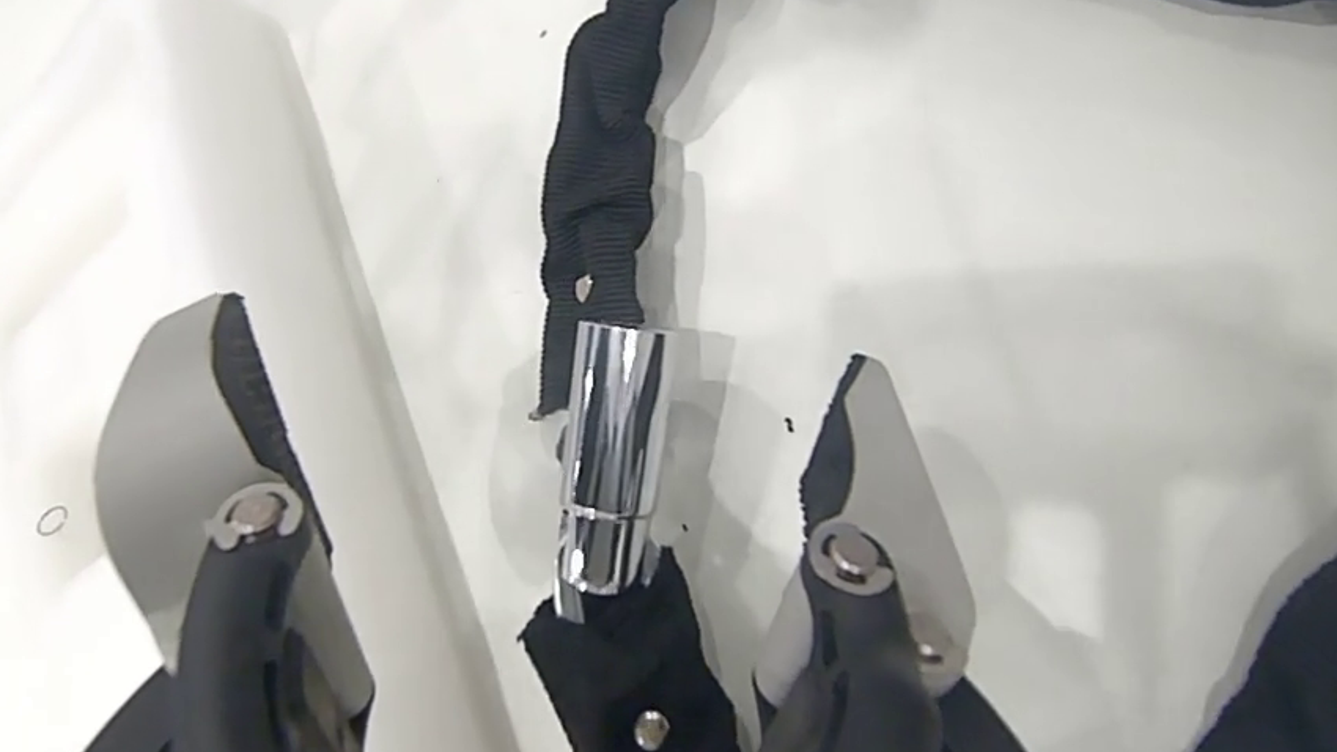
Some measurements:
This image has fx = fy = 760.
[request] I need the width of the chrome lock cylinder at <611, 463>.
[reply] 1.8 cm
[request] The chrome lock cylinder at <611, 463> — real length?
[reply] 4.9 cm
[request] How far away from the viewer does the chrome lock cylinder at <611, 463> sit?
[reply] 13.5 cm
